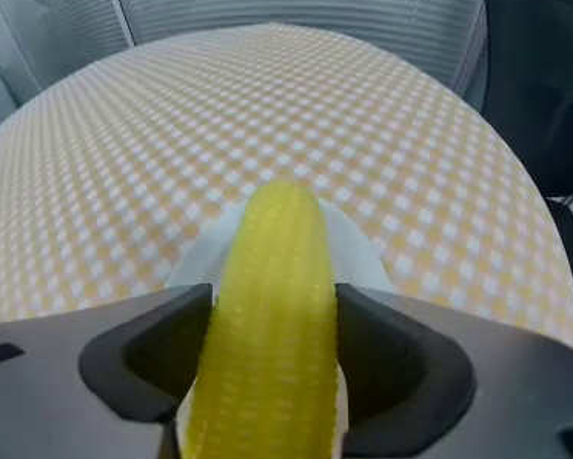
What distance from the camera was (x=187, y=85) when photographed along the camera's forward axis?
0.262 metres

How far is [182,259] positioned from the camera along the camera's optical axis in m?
0.134

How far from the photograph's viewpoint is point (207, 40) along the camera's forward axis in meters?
0.366

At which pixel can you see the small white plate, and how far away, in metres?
[358, 247], 0.133 metres

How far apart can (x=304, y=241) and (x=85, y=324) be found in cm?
9.0

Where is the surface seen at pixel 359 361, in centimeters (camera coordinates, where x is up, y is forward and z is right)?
(-5.2, 8.9, 2.9)

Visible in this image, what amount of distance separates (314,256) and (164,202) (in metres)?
0.128

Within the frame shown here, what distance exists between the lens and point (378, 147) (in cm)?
18.7

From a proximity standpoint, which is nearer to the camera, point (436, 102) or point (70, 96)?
point (436, 102)

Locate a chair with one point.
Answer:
[562,43]

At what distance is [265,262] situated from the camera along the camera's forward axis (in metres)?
0.103

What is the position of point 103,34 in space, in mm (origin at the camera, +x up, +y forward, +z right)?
(689, 522, -689)

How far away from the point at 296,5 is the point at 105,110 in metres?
0.510

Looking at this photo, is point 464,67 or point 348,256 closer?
point 348,256

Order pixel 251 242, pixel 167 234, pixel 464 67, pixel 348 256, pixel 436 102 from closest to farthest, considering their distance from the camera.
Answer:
pixel 251 242, pixel 348 256, pixel 167 234, pixel 436 102, pixel 464 67

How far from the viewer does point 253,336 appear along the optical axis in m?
0.091

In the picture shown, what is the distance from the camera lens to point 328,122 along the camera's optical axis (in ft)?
0.675

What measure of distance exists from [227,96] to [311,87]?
0.103m

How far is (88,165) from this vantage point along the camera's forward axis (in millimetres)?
195

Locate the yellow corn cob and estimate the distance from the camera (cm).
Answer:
(267, 244), 10.4 cm
